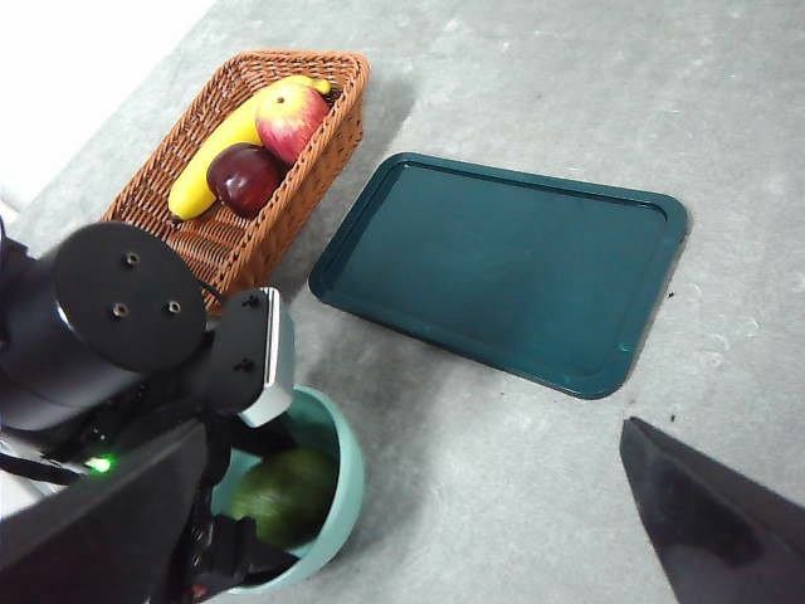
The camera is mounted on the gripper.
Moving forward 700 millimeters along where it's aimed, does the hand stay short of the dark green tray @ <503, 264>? no
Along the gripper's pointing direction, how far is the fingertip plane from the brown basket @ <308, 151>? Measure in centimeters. 38.9 centimeters
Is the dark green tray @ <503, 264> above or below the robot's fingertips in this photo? above
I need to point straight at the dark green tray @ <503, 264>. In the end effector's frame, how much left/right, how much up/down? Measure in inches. right by 2.7 inches, down by 2.3 inches
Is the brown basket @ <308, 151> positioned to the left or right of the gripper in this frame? left
